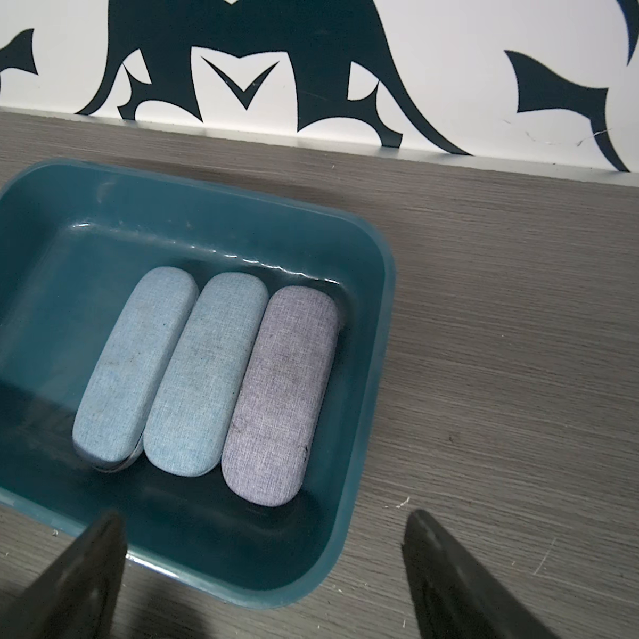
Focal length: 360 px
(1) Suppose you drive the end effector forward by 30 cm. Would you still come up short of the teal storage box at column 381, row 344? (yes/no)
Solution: No.
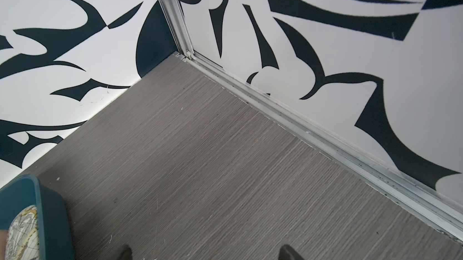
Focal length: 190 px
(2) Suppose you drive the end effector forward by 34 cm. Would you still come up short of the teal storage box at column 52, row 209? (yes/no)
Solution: No.
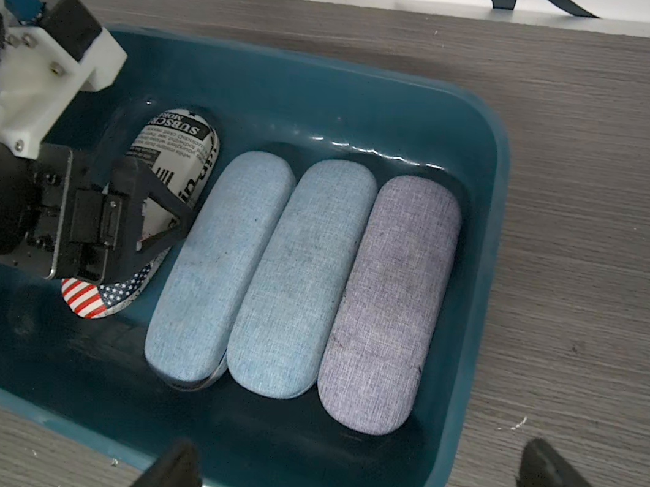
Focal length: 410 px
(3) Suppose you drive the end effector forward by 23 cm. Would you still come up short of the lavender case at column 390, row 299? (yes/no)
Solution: No.
